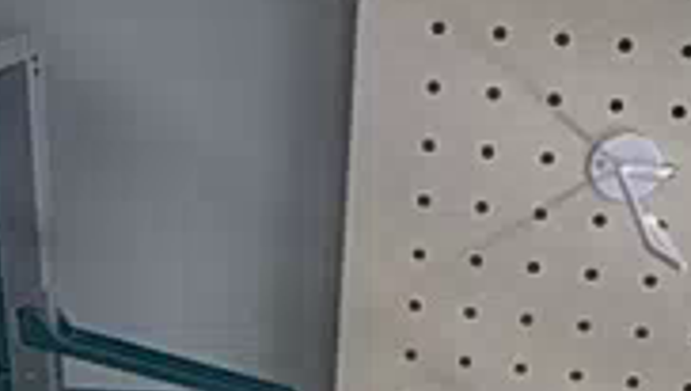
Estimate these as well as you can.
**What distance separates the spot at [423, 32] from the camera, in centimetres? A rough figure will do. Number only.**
38

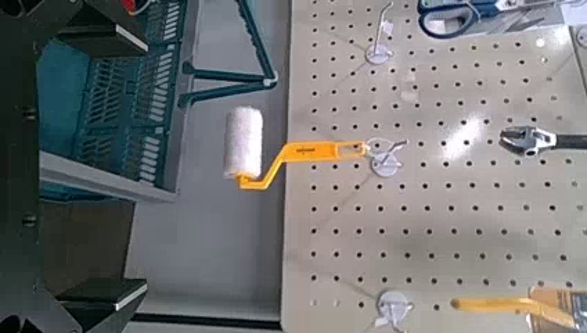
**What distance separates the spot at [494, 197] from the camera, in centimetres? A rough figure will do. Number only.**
37

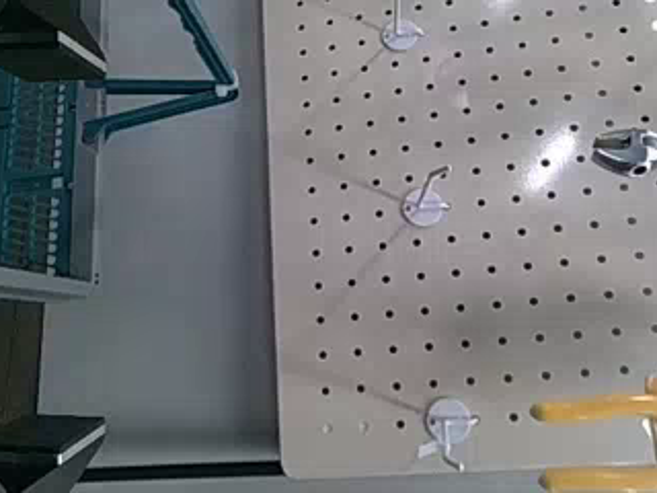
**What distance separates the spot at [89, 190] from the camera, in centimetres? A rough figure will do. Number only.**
32

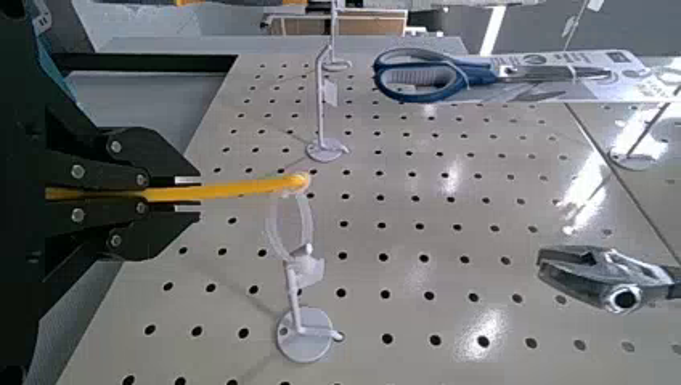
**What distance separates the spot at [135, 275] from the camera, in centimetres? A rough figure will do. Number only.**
24

